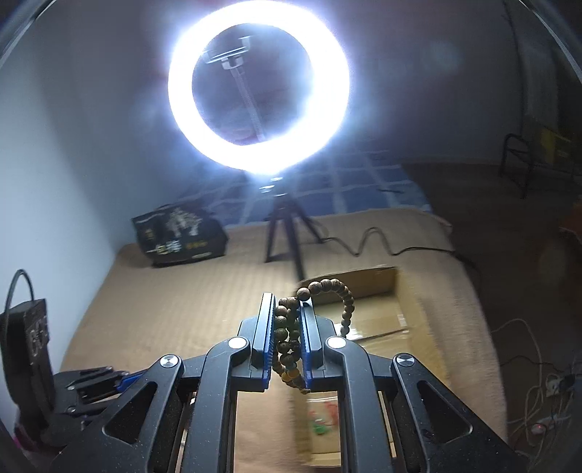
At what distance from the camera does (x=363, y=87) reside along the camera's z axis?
3.715ft

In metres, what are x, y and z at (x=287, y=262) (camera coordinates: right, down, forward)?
(0.002, 0.043, 0.454)

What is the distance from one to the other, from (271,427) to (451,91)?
1.849 meters

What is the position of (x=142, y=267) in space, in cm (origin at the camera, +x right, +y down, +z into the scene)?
(-42.0, 7.5, 55.0)

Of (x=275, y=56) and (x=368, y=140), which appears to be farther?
(x=368, y=140)

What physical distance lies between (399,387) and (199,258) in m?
0.521

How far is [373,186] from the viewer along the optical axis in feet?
2.089

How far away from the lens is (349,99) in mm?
215

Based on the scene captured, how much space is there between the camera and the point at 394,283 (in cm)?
31.7

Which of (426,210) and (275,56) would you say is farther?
(426,210)

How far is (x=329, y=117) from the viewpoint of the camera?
0.778ft

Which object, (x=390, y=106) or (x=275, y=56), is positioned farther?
(x=390, y=106)

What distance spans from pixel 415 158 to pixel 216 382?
1.755m

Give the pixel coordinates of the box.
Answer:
(378, 312)

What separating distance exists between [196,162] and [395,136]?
4.269ft

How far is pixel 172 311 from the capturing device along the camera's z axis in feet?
1.342

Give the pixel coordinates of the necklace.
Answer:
(291,349)

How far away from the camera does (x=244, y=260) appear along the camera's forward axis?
1.605ft

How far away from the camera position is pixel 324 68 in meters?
0.194
